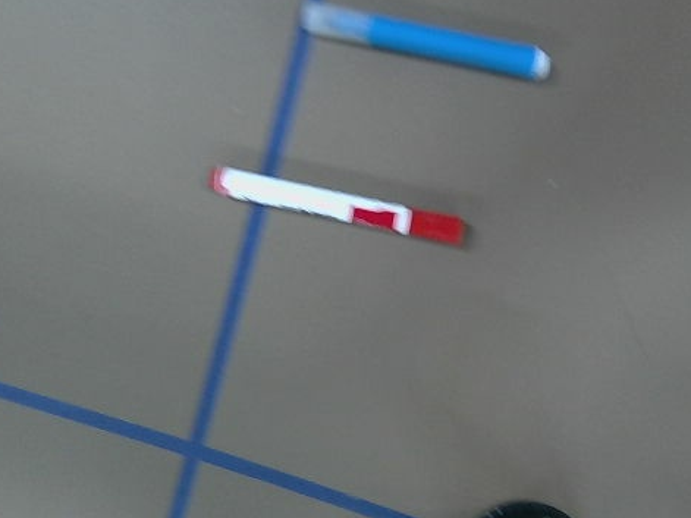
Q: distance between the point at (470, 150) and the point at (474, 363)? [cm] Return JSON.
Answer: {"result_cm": 12.3}
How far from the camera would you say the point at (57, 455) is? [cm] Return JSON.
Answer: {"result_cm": 41.2}
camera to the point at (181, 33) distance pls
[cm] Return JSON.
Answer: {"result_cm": 36.5}
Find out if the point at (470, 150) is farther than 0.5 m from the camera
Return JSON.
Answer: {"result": false}
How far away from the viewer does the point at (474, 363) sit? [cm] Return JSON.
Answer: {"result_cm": 39.1}
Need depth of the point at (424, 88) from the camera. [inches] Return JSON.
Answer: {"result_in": 14.4}
